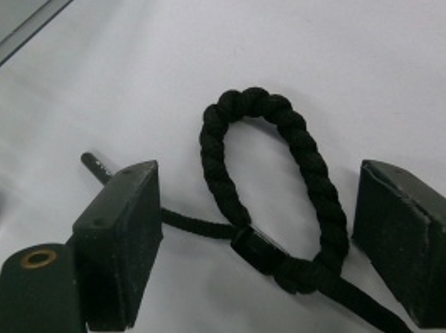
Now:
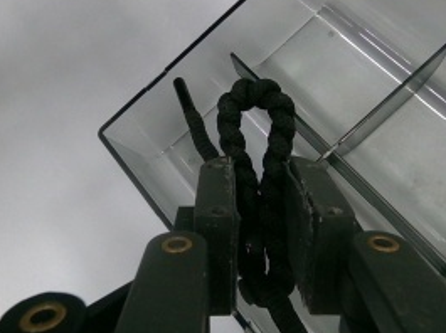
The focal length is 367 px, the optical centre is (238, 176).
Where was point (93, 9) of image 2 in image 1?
out of view
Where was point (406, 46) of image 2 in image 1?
out of view
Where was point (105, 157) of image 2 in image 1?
out of view
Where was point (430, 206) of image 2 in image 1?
out of view
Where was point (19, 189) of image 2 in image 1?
out of view
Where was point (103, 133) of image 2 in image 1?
out of view
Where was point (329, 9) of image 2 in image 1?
out of view
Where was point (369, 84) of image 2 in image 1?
out of view
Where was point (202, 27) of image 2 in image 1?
out of view
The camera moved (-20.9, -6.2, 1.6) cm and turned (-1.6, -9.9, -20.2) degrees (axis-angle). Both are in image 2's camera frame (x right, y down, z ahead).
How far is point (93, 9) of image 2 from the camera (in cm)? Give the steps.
In image 1: out of view, so can't triangulate
Estimated depth ≈ 21.6 cm
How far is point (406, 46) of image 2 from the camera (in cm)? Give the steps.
In image 1: out of view, so can't triangulate
Estimated depth ≈ 15.7 cm
